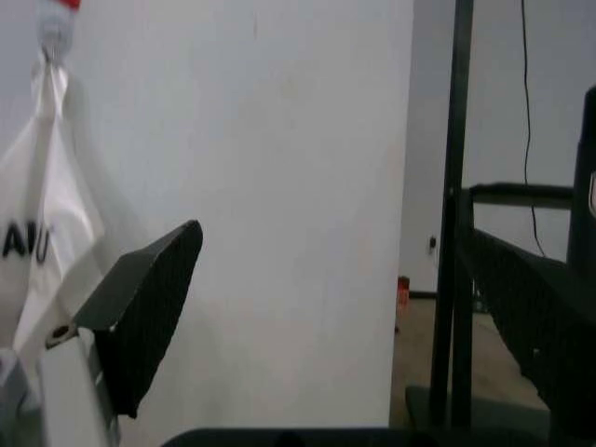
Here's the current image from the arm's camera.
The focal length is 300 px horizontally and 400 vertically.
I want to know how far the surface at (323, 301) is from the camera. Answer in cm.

That's 46 cm.

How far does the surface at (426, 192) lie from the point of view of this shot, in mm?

Looks like 2700 mm.

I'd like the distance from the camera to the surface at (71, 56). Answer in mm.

I'd estimate 400 mm.

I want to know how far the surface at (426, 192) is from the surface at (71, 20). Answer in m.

roughly 2.74 m

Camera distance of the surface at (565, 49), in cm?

228 cm or so.

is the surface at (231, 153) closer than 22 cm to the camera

no

